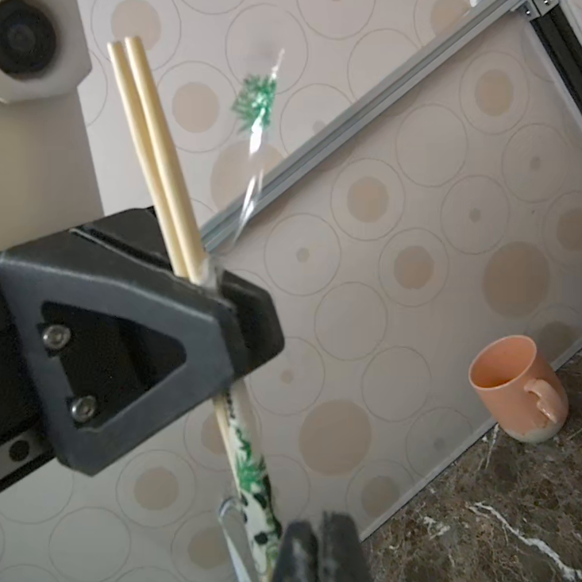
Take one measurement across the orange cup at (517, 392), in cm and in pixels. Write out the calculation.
Actual span ≈ 8.4 cm
Edges: (489, 411), (552, 370)
Span in pixels = √((552 − 489)² + (411 − 370)²) = 75 px
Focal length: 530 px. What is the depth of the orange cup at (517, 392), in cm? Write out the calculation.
Distance = focal length × actual span ÷ span in pixels = 530 × 8.4 ÷ 75 = 59.4 cm
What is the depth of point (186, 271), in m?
0.131
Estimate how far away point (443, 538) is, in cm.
62.1
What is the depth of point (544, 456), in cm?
62.3
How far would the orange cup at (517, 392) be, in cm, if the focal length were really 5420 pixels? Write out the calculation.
Distance = focal length × actual span ÷ span in pixels = 5420 × 8.4 ÷ 75 = 607.0 cm
